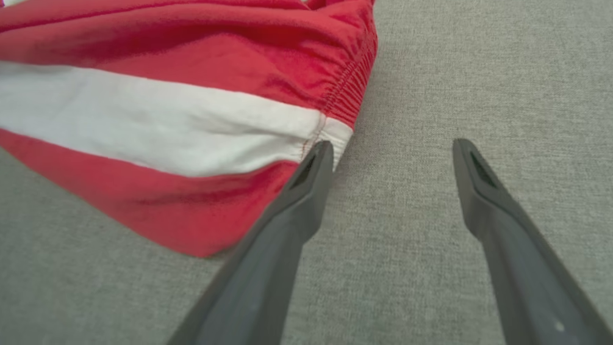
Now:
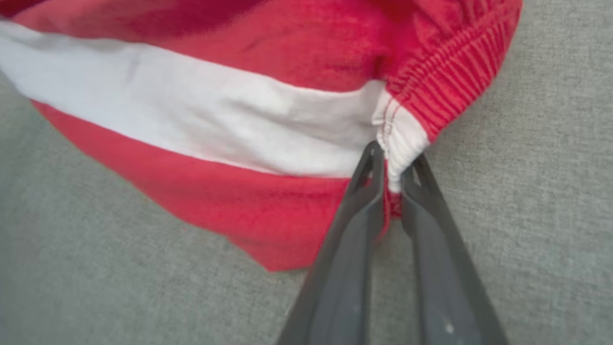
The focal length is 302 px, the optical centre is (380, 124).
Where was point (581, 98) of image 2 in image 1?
[417, 121]
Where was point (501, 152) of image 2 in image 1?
[363, 161]
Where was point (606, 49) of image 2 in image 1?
[435, 88]
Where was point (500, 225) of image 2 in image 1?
[359, 210]
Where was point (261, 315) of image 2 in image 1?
[178, 305]
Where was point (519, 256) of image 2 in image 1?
[370, 229]
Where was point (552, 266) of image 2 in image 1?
[391, 233]
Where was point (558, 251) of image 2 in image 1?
[395, 222]
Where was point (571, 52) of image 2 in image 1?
[413, 91]
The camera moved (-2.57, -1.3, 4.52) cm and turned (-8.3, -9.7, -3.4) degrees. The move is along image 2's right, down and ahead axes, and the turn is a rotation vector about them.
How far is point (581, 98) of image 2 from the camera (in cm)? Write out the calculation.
In image 1: (417, 121)
Lens distortion: small
With the camera's turn undone = (417, 121) rotated by (8.3, 9.7, 3.4) degrees = (473, 80)
Parallax in x = 473 - 581 = -108 px
Pixels from centre = 473 - 380 = 93 px
Depth = (focal length × move right - pixels from centre × move ahead) / parallax = (302 × (-2.57) - 93 × 4.52) / (-108) = (-776.14 - 420.36) / (-108) = -1196.5 / (-108) = 11.1 cm
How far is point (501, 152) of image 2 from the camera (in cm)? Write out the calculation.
In image 1: (363, 161)
Lens distortion: small
With the camera's turn undone = (363, 161) rotated by (8.3, 9.7, 3.4) degrees = (413, 118)
Parallax in x = 413 - 501 = -88 px
Pixels from centre = 413 - 380 = 33 px
Depth = (focal length × move right - pixels from centre × move ahead) / parallax = (302 × (-2.57) - 33 × 4.52) / (-88) = (-776.14 - 149.16) / (-88) = -925.3 / (-88) = 10.5 cm
